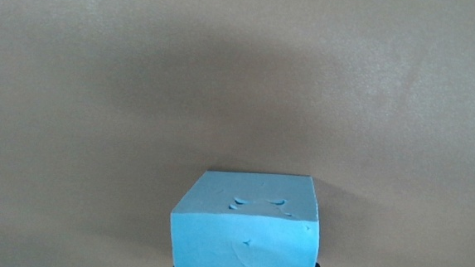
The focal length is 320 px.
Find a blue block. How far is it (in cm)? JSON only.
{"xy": [245, 228], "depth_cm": 12.8}
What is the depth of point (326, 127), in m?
0.17
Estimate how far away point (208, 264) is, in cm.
13.3
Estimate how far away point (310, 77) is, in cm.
16.4
